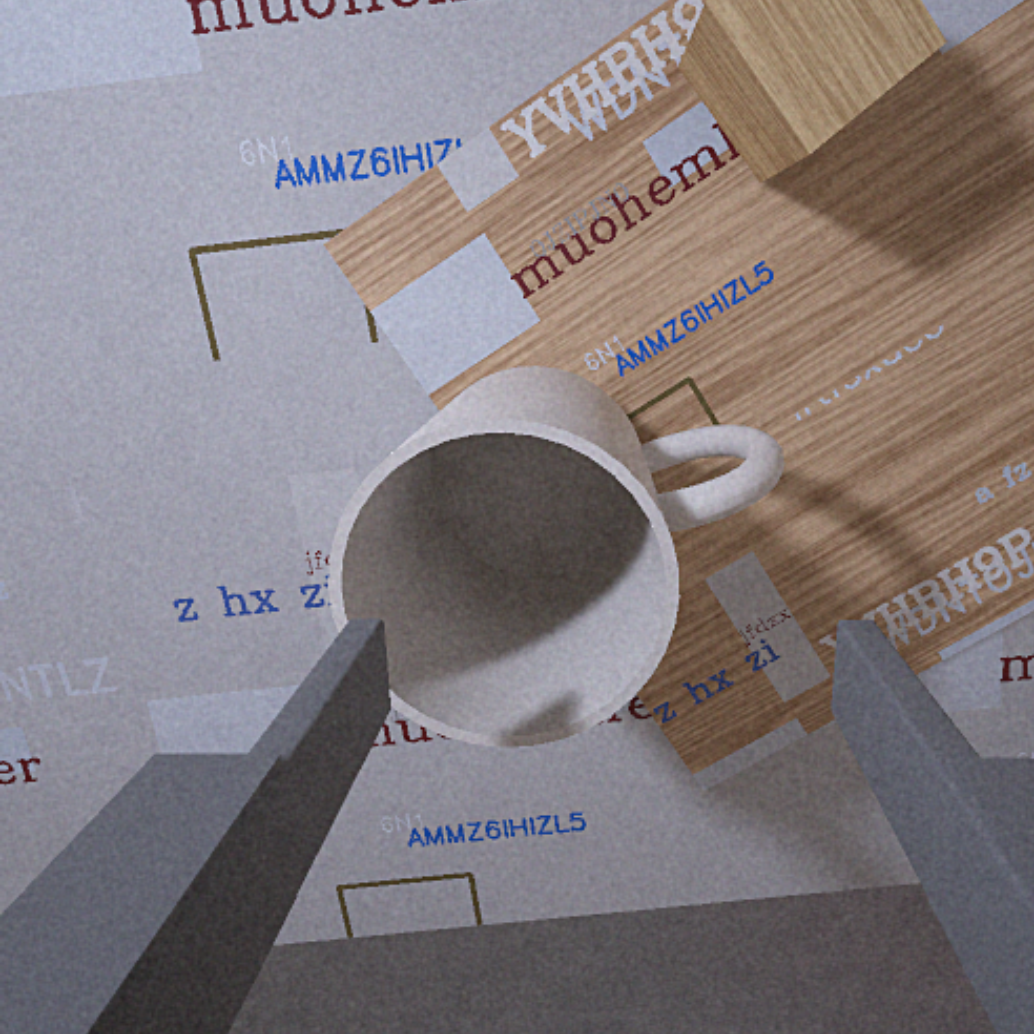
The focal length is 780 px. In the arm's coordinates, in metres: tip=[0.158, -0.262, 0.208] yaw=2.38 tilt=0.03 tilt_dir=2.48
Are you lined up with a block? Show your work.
Block: at (808, 36)
Going straight down, the gripper lands at: (599, 490)
Error right in the image ≈ 0.052 m
Error up in the image ≈ 0.131 m
Image right, in the arm's axes = (cos(yaw), sin(yaw)) = (cos(2.38), sin(2.38)) = (-0.724, 0.690)
Image up, in the arm's axes = (-sin(yaw), cos(yaw)) = (-0.690, -0.724)
Move = error right · image right + error up · image up = 0.052 · (-0.724, 0.690) + 0.131 · (-0.690, -0.724) = (-0.128, -0.059) m
Goal = tip + move = (0.158, -0.262) + (-0.128, -0.059) = (0.030, -0.321) m
Length of the move = √((-0.128)² + (-0.059)²) = 0.141 m
Lined up (within 0.02 m)? 0.141 ≥ 0.02, so no
